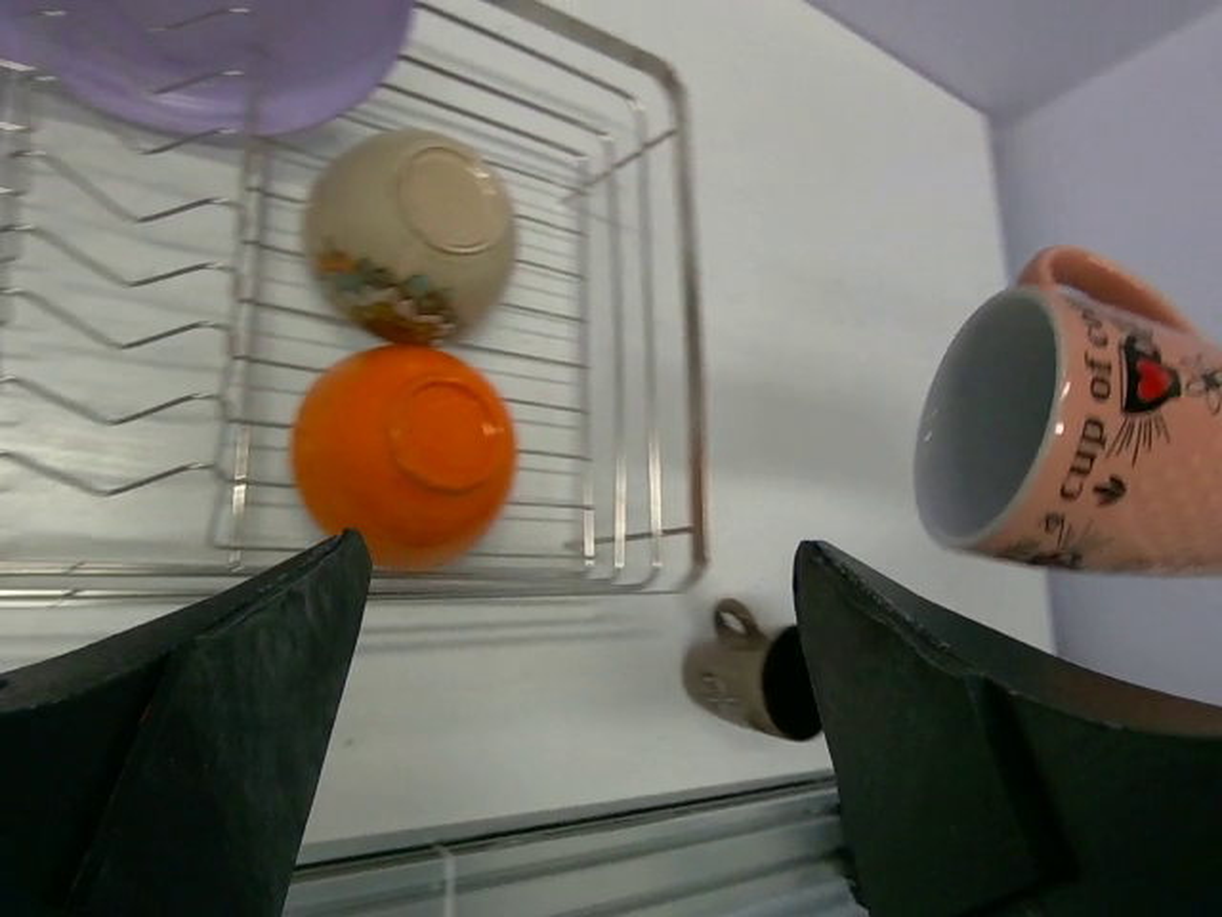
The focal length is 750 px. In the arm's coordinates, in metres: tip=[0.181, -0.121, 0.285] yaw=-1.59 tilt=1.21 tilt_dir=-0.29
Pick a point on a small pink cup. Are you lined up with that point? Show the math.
Small pink cup: at (1072, 434)
Going straight down, the gripper lands at: (277, 605)
Gap right in the picture ≈ 0.088 m
Gap up in the picture ≈ 0.027 m
Picture right, in the arm's axes = (cos(yaw), sin(yaw)) = (cos(-1.59), sin(-1.59)) = (-0.019, -1.000)
Picture up, in the arm's axes = (-sin(yaw), cos(yaw)) = (1.000, -0.019)
Move = gap right × picture right + gap up × picture up = 0.088 × (-0.019, -1.000) + 0.027 × (1.000, -0.019) = (0.025, -0.089) m
New position = tip + move = (0.181, -0.121) + (0.025, -0.089) = (0.206, -0.210) m
Distance to move = √(0.025² + (-0.089)²) = 0.092 m
Lined up (within 0.02 m)? 0.092 ≥ 0.02, so no
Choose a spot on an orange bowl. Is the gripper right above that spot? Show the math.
Orange bowl: at (405, 453)
Going straight down, the gripper lands at: (277, 605)
Gap right in the picture ≈ 0.031 m
Gap up in the picture ≈ 0.066 m
Picture right, in the arm's axes = (cos(yaw), sin(yaw)) = (cos(-1.59), sin(-1.59)) = (-0.019, -1.000)
Picture up, in the arm's axes = (-sin(yaw), cos(yaw)) = (1.000, -0.019)
Move = gap right × picture right + gap up × picture up = 0.031 × (-0.019, -1.000) + 0.066 × (1.000, -0.019) = (0.065, -0.032) m
New position = tip + move = (0.181, -0.121) + (0.065, -0.032) = (0.246, -0.153) m
Distance to move = √(0.065² + (-0.032)²) = 0.072 m
Lined up (within 0.02 m)? 0.072 ≥ 0.02, so no
